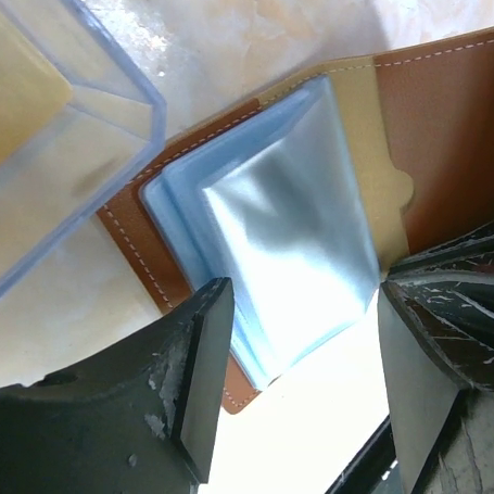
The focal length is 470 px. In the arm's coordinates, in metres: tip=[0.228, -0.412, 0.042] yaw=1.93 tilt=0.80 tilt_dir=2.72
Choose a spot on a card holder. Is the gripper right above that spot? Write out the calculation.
Card holder: pixel (254, 203)
Going straight down, the gripper lands at: (274, 277)
Error right in the picture ≈ -0.007 m
Error up in the picture ≈ 0.028 m
Picture right, in the arm's axes = (cos(yaw), sin(yaw)) = (cos(1.93), sin(1.93)) = (-0.352, 0.936)
Picture up, in the arm's axes = (-sin(yaw), cos(yaw)) = (-0.936, -0.352)
Move = error right · picture right + error up · picture up = -0.007 · (-0.352, 0.936) + 0.028 · (-0.936, -0.352) = (-0.024, -0.016) m
Target = tip + move = (0.228, -0.412) + (-0.024, -0.016) = (0.204, -0.428) m
Distance to move = √((-0.024)² + (-0.016)²) = 0.029 m
Lined up (within 0.02 m)? 0.029 ≥ 0.02, so no
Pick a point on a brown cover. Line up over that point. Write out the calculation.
Brown cover: pixel (471, 87)
Going straight down, the gripper lands at: (274, 277)
Error right in the picture ≈ 0.056 m
Error up in the picture ≈ 0.062 m
Picture right, in the arm's axes = (cos(yaw), sin(yaw)) = (cos(1.93), sin(1.93)) = (-0.352, 0.936)
Picture up, in the arm's axes = (-sin(yaw), cos(yaw)) = (-0.936, -0.352)
Move = error right · picture right + error up · picture up = 0.056 · (-0.352, 0.936) + 0.062 · (-0.936, -0.352) = (-0.078, 0.031) m
Target = tip + move = (0.228, -0.412) + (-0.078, 0.031) = (0.150, -0.381) m
Distance to move = √((-0.078)² + 0.031²) = 0.084 m
Already lined up (within 0.02 m)? 0.084 ≥ 0.02, so no
